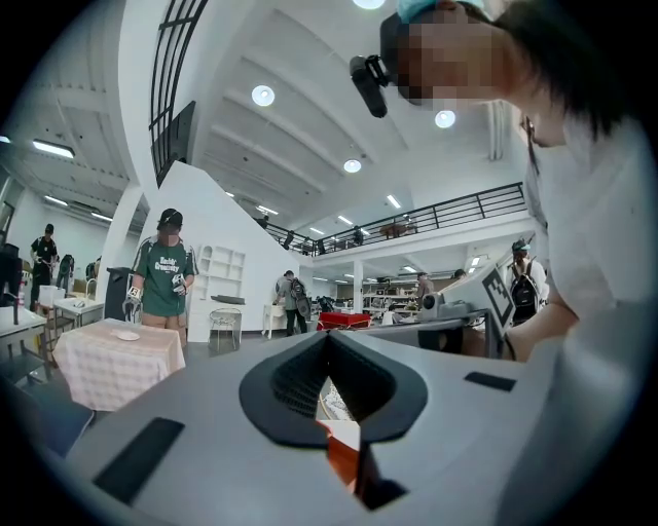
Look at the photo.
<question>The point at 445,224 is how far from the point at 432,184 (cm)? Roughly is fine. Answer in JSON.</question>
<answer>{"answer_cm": 130}</answer>
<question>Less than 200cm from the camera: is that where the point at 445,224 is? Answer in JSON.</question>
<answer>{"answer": false}</answer>
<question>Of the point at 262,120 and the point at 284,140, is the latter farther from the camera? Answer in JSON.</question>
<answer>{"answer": true}</answer>
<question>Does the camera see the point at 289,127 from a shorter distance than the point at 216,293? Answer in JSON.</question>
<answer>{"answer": false}</answer>
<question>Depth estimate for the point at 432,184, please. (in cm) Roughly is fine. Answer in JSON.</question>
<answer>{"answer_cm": 383}</answer>
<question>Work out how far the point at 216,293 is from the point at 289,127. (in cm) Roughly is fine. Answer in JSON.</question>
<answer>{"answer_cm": 473}</answer>
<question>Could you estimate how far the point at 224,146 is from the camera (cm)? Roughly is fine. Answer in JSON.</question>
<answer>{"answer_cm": 378}</answer>
